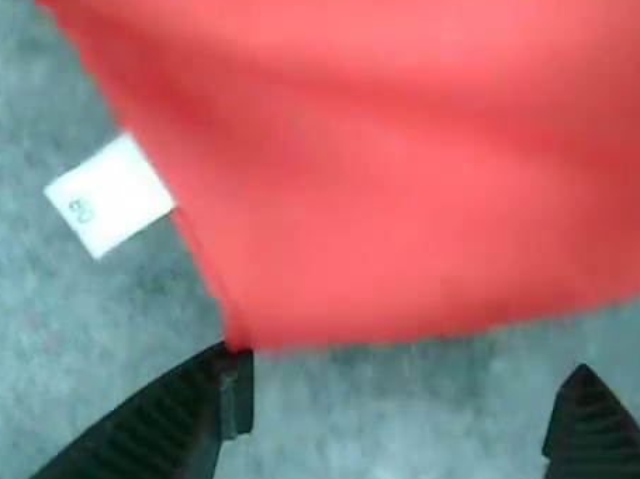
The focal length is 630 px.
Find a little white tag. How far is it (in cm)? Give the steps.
Position in the image: (110, 194)
Edges: (69, 225), (152, 168)
Span in pixels = sqrt((152 - 69)^2 + (225 - 168)^2) = 101 px
True span ≈ 2.2 cm
Distance = focal length * true span / span in pixels = 630 * 2.2 / 101 = 13.7 cm
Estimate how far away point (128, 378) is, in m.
0.153
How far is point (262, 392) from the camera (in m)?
0.154
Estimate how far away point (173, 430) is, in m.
0.102
